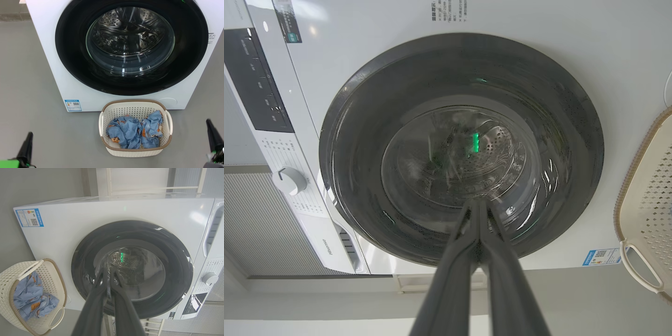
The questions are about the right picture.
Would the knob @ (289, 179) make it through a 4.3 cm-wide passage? No
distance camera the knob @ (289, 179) Around 40.8 cm
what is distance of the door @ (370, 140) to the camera Around 36.3 cm
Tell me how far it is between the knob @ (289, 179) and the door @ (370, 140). Around 18.7 cm
